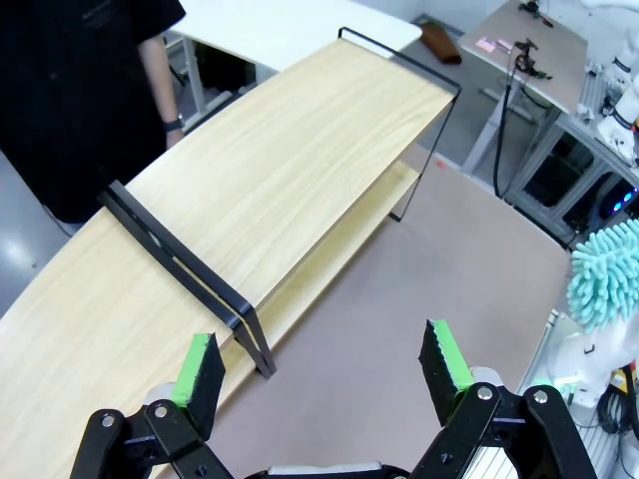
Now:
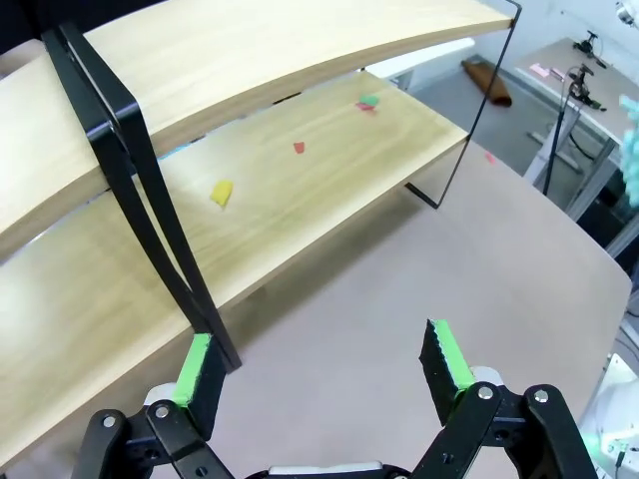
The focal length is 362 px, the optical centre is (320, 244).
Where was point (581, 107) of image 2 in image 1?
[527, 79]
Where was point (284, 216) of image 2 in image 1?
[297, 276]
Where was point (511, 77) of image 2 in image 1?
[460, 33]
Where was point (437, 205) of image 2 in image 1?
[400, 218]
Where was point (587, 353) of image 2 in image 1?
[529, 322]
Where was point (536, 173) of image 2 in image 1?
[487, 139]
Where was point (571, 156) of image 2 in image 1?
[523, 107]
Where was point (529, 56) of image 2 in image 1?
[474, 30]
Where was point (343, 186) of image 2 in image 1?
[333, 243]
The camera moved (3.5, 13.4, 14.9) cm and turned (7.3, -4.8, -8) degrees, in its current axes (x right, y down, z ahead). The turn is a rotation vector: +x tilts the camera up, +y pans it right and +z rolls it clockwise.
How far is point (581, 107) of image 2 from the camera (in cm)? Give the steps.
Match in image 1: (527, 79)
Lens distortion: too large to triangulate
Depth ≈ 105.9 cm
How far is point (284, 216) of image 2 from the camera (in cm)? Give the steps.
Match in image 1: (297, 276)
Lens distortion: small
Without the rotation = (297, 276) rotated by (-7.3, 4.8, 8) degrees = (320, 322)
Parallax in y = 322 − 216 = 106 px
Pixels from centre = 322 − 244 = 78 px
Depth = (focal length × move down − pixels from centre × move ahead) ÷ parallax = (362 × 13.4 − 78 × 14.9) ÷ 106 = (4850.8 − 1162.2) ÷ 106 = 3688.6 ÷ 106 = 34.8 cm
